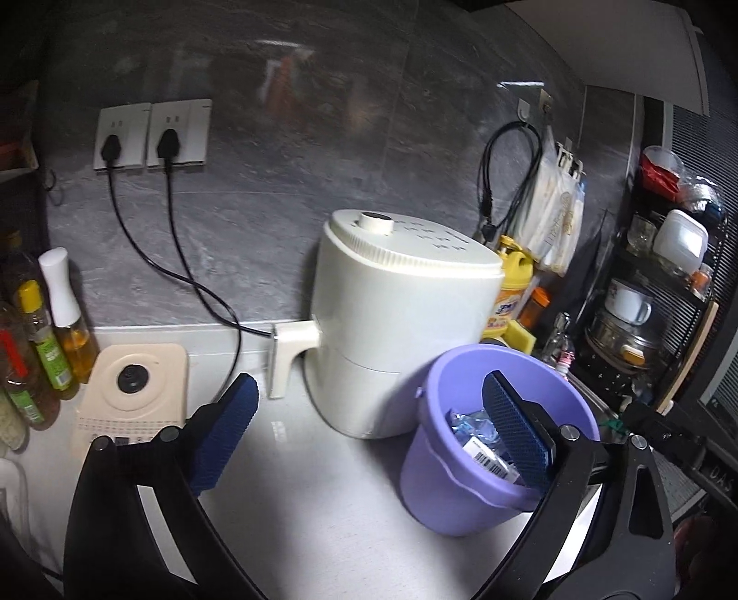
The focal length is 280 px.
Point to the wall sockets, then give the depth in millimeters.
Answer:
(152,134), 238 millimeters

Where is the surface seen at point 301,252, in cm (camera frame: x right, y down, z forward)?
(-10.3, -6.8, 42.9)

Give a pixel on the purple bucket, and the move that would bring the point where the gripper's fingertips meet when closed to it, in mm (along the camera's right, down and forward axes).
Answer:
[466, 466], offset (68, 83, 31)

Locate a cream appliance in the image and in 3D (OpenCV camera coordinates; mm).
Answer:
[134,393], at (-321, 132, 273)

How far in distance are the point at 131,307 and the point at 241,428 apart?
1.358 feet

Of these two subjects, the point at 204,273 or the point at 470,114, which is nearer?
the point at 204,273

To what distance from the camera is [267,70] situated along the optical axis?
0.883 feet

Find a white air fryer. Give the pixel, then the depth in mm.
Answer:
(397, 319), 257 mm

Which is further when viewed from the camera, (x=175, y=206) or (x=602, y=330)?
(x=602, y=330)

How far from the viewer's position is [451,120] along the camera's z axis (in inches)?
16.19

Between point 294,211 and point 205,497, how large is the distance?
1.300ft

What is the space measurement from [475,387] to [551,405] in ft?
0.333

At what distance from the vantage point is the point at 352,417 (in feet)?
1.057

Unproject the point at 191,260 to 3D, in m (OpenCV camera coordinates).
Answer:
(-0.260, -0.053, 0.355)

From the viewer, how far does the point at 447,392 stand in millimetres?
294

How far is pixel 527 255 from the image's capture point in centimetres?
56.6

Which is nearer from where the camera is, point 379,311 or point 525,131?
point 379,311

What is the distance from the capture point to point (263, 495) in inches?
9.67

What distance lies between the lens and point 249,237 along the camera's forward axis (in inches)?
15.02

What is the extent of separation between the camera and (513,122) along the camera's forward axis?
0.452m

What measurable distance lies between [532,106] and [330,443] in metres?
0.754
